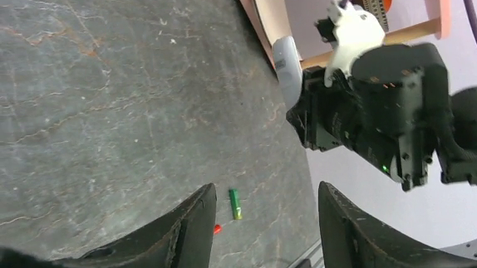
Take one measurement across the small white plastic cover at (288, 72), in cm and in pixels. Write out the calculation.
True span ≈ 9.0 cm
Edge pixels: (282, 38), (295, 104)
Span in pixels = sqrt((295 - 282)^2 + (104 - 38)^2) = 67 px
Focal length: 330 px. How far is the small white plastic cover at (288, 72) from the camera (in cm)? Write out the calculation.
Depth = focal length * true span / span in pixels = 330 * 9.0 / 67 = 44.3 cm
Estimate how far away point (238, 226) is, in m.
0.46
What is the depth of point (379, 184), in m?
0.82
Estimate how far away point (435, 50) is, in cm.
24.3
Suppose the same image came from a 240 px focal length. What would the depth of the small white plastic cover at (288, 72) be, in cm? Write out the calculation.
Depth = focal length * true span / span in pixels = 240 * 9.0 / 67 = 32.2 cm
